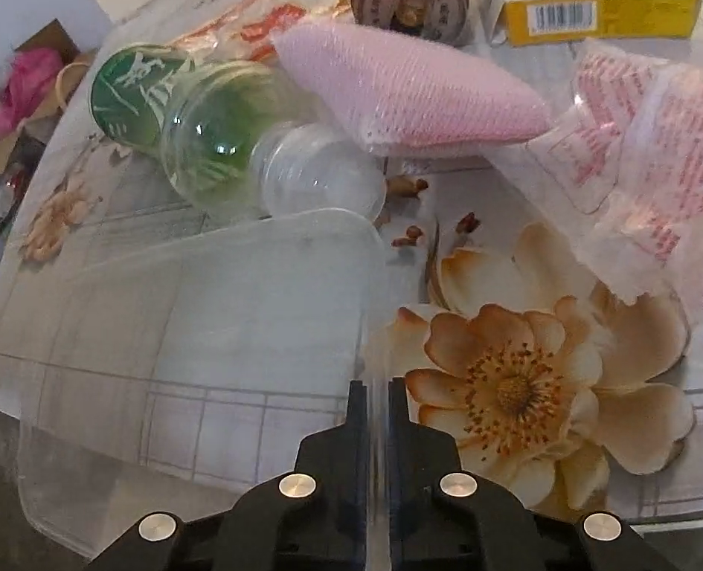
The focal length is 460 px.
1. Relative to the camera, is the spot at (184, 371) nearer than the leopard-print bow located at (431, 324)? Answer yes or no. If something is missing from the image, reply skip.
skip
2. Give the pixel coordinates of a green-labelled plastic bottle. If something is missing from the image, reply skip.
(193, 131)
